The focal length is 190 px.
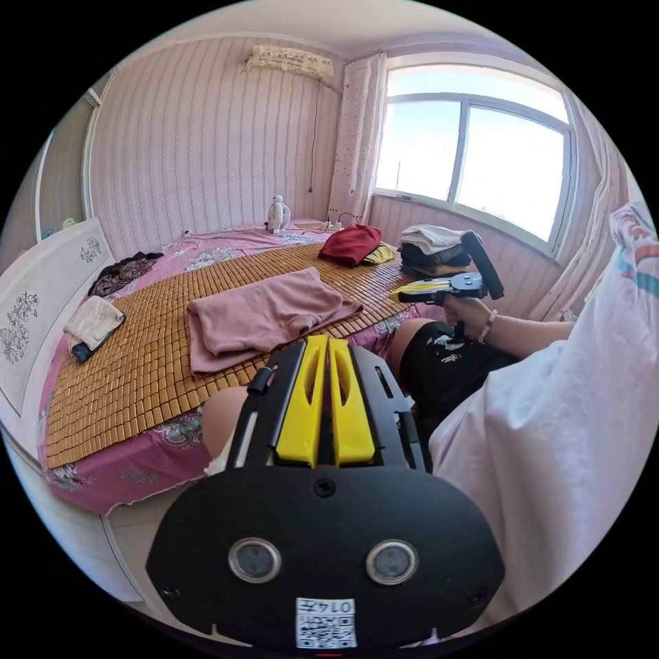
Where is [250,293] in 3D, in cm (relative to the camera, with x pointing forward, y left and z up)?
(58.6, 26.5, 14.0)

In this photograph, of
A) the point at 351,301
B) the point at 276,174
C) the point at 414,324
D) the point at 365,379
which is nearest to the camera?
the point at 365,379

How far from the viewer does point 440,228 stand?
0.754 m

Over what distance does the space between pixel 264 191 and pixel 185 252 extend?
1239 millimetres

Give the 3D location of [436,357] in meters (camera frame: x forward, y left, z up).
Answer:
(0.384, -0.230, -0.045)

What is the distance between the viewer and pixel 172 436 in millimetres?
302

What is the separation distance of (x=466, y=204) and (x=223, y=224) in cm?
248.0

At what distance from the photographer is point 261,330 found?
0.482m

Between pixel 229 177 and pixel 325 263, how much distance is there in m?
1.696

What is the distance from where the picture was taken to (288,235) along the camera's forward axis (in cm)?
139.7

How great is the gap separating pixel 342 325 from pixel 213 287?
22.47 inches

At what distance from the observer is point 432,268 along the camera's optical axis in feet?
2.524

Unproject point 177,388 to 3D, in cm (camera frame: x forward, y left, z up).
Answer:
(34.8, 35.4, -11.8)

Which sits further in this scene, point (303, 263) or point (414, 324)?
point (303, 263)

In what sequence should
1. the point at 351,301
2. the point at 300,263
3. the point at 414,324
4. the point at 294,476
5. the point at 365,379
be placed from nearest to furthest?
the point at 294,476 → the point at 365,379 → the point at 414,324 → the point at 351,301 → the point at 300,263

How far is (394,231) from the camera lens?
6.004 feet

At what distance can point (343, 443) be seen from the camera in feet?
0.207

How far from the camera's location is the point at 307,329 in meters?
0.492

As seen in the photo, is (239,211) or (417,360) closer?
(417,360)

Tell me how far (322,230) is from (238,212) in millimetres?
1046

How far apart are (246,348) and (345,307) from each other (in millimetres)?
325

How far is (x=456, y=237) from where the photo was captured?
72.2 centimetres

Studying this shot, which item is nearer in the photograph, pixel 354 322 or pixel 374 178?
pixel 354 322
